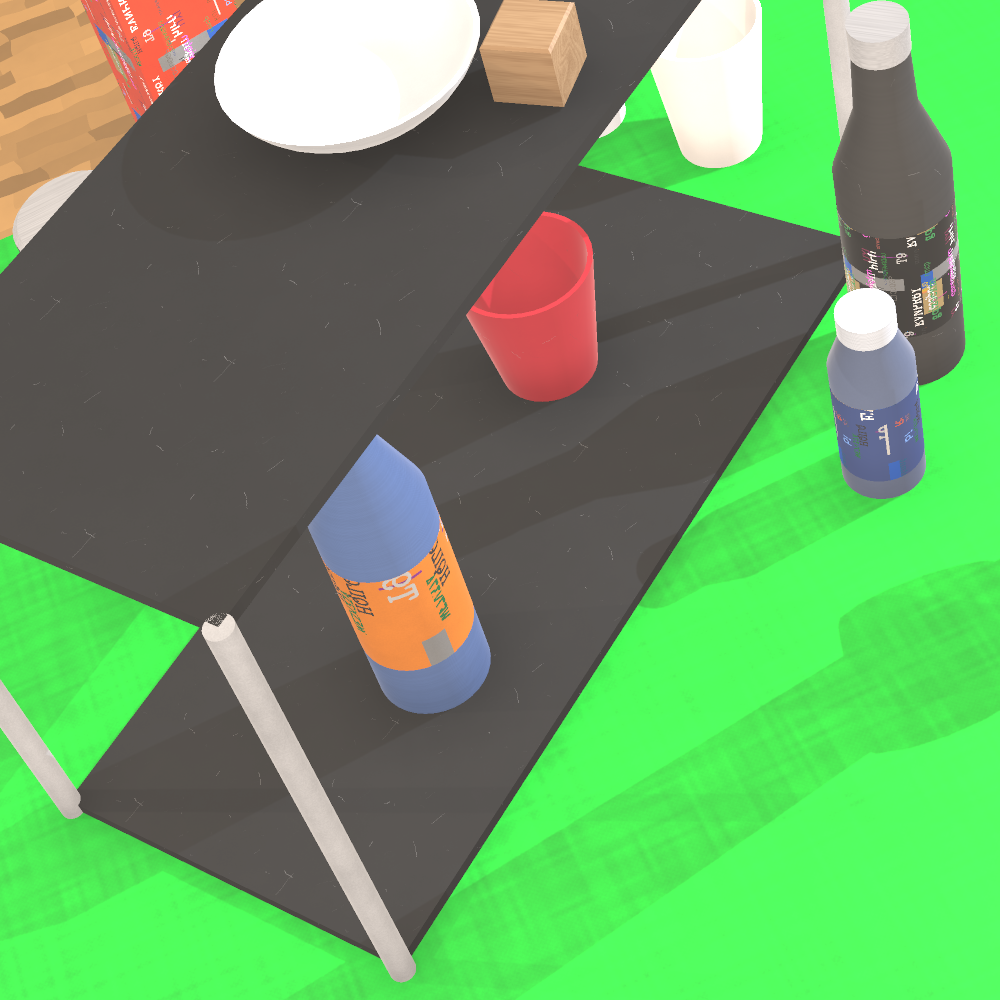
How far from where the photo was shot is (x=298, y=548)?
122.2cm

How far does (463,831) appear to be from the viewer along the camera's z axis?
1089mm

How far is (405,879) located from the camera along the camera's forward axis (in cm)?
107.9

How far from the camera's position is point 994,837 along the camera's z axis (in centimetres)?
103.5

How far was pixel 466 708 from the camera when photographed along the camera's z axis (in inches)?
44.61

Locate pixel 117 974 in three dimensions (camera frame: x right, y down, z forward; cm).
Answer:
(-18.7, 23.2, 108.9)

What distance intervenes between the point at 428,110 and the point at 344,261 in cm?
7.6

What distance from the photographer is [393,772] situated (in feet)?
3.67

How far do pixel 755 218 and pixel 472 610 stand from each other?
33.3cm

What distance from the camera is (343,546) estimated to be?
3.381 feet

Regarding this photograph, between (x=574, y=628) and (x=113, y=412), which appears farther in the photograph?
(x=574, y=628)

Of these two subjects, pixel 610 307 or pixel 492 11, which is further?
pixel 610 307

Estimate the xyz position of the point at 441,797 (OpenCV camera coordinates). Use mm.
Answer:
(-29, 147, 1103)

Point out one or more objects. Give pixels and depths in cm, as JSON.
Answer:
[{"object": "cup", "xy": [716, 84], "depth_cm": 128.5}]

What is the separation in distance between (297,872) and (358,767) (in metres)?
0.06

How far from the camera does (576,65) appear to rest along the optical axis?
3.223 feet

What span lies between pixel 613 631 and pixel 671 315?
0.716 ft

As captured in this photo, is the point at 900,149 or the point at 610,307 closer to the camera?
the point at 900,149
